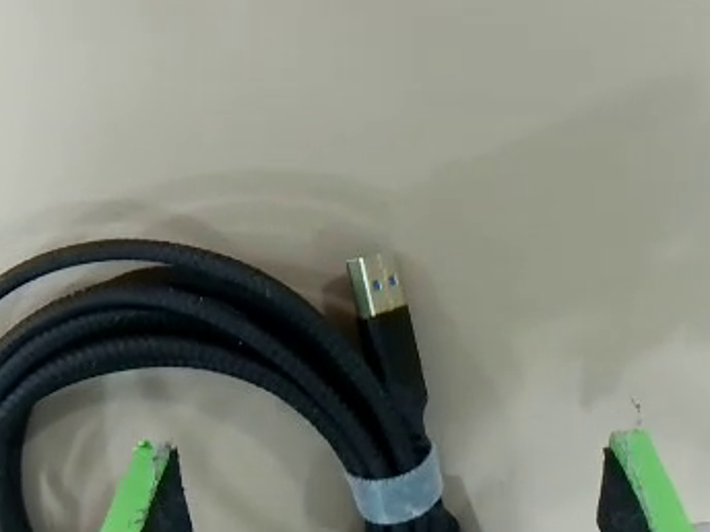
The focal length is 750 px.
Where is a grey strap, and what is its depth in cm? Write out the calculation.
Location: (401, 487)
Edge pixels: (355, 504), (440, 479)
Size in the image = √((440 - 355)² + (504 - 479)²) = 89 px
Real size ≈ 1.9 cm
Depth = focal length × real size / size in the image = 750 × 1.9 / 89 = 16.0 cm
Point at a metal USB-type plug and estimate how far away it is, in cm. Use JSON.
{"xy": [378, 289], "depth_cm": 15.4}
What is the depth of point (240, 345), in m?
0.147
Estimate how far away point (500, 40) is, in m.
0.154
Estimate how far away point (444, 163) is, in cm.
15.9
